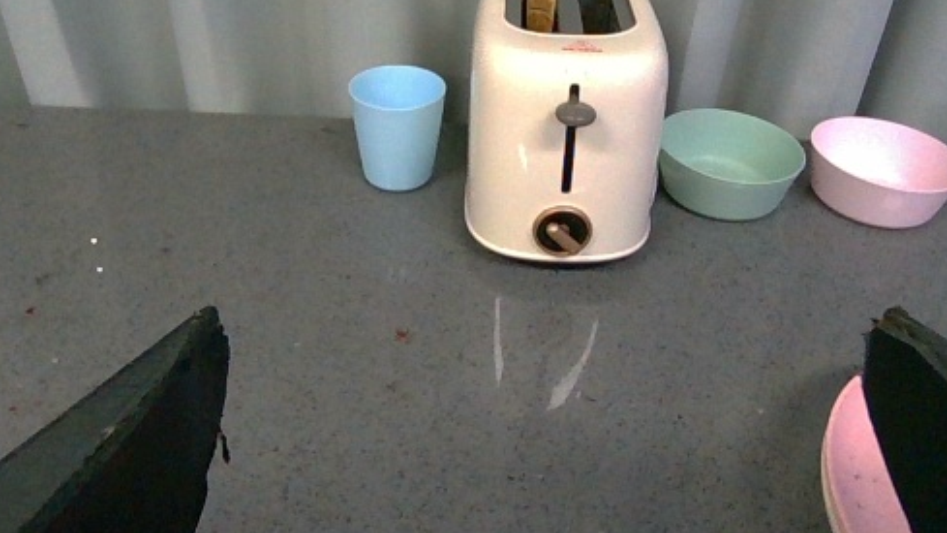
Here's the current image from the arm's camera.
(1) how far is the hand from the toaster at the finger tips
Solution: 37.7 centimeters.
